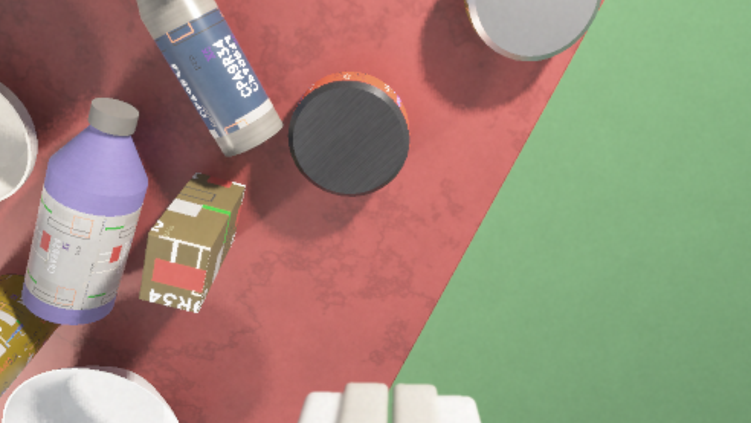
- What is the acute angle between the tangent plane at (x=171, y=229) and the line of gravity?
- 0°
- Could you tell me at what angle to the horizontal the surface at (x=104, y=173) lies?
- 38°
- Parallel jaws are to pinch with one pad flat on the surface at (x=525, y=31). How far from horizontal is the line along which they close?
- 90°
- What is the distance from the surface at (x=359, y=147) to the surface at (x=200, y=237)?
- 12.2 cm
